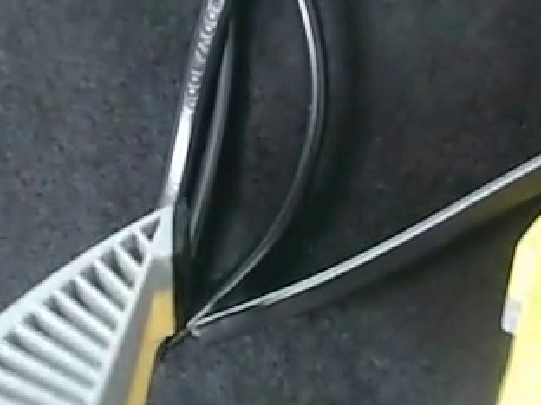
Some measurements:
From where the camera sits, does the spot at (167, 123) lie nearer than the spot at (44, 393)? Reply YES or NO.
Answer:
NO
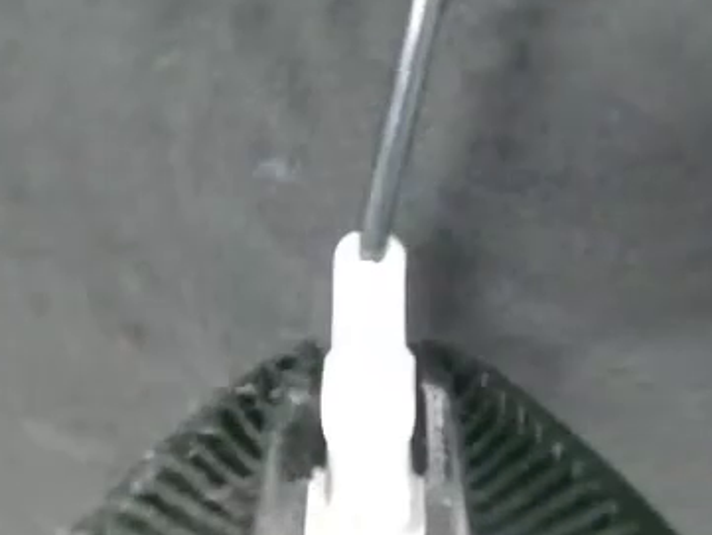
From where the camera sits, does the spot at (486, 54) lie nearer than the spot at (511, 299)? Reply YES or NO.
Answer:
YES
